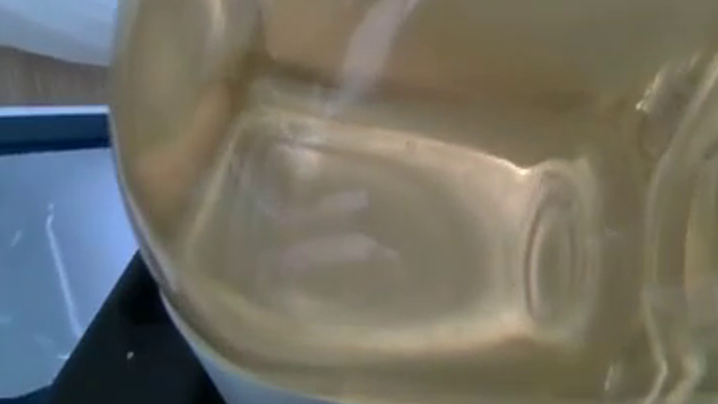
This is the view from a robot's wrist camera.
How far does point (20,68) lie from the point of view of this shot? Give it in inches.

10.1 in

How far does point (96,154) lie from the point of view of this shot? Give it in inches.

7.9 in

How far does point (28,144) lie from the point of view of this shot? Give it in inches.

7.3 in

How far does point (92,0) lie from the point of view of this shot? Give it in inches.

7.9 in

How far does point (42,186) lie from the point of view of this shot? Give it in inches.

7.4 in

